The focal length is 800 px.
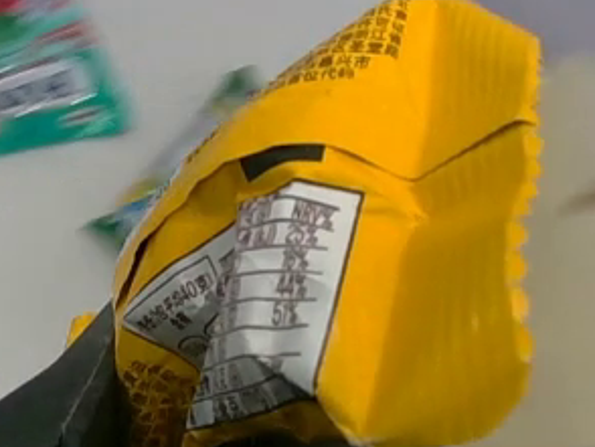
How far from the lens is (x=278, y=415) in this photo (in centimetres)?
8.0

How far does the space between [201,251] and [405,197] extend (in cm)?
2.4

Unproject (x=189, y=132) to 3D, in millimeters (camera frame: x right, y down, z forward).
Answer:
(-79, -66, 572)

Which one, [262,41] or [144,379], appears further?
[262,41]

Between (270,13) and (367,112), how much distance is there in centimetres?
57.8

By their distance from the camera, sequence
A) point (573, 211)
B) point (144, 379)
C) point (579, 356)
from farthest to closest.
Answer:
point (573, 211) > point (579, 356) > point (144, 379)

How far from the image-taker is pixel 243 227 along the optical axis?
0.275 feet

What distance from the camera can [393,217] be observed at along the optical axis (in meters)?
0.084

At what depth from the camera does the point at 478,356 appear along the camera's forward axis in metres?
0.077

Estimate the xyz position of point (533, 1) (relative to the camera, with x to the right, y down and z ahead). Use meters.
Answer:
(0.171, -0.163, 0.602)

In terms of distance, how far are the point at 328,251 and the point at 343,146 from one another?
0.012 metres

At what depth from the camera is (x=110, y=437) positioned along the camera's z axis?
3.65 inches

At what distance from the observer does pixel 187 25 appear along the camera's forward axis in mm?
620

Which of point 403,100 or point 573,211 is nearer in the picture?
point 403,100

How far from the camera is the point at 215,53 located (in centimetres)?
61.3

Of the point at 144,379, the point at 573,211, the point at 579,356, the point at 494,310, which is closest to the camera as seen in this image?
the point at 494,310

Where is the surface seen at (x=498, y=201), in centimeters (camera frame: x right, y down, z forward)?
(2.0, -0.2, 8.2)

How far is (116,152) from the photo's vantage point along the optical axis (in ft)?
1.826

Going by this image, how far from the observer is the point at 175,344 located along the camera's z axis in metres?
0.096

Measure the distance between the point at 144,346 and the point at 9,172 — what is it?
1.547ft

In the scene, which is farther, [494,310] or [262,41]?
[262,41]

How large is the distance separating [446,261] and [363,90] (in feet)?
0.069
